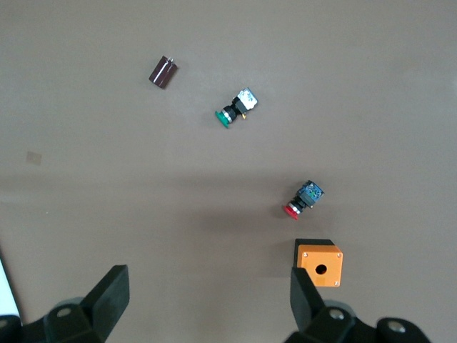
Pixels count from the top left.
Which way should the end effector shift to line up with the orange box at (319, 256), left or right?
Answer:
right
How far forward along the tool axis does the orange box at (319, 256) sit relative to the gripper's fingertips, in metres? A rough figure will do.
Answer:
0.34
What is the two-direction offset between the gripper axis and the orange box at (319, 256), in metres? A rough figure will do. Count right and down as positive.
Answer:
(0.18, 0.14)
